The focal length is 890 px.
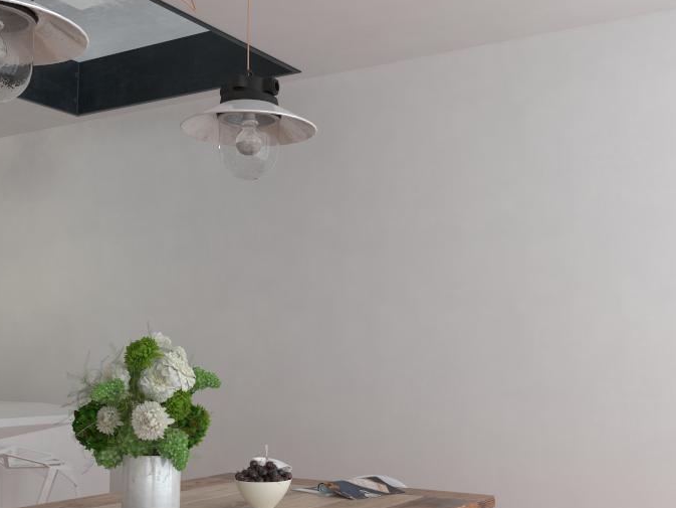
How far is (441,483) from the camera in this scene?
3.83 m

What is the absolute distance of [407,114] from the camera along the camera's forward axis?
4.12 m

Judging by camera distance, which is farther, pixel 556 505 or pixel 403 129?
pixel 403 129

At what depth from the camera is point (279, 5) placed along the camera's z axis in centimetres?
354

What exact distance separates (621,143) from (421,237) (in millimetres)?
948

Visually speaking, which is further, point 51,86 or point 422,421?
point 51,86

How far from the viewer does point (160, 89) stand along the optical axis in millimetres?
4763

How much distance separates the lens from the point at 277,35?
3859mm

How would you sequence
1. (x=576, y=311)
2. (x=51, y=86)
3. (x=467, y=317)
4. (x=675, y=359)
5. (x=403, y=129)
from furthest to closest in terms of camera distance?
(x=51, y=86)
(x=403, y=129)
(x=467, y=317)
(x=576, y=311)
(x=675, y=359)

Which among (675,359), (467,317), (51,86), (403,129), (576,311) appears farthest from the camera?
(51,86)

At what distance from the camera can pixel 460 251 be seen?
3904mm

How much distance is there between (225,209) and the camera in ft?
15.2

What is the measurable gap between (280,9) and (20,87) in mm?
1992

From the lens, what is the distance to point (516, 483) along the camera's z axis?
366 centimetres

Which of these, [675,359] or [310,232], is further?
[310,232]

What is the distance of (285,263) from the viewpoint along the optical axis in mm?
4387

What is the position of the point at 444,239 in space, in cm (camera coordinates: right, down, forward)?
(47, -6, 395)

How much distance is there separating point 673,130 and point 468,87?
2.99ft

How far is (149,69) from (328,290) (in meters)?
1.62

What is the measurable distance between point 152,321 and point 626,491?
2590 millimetres

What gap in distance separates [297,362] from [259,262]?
0.55 meters

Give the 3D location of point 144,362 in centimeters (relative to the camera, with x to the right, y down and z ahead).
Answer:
(-42, 24, 194)

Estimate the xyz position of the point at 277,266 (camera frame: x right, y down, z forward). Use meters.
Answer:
(-0.30, 0.06, 4.41)
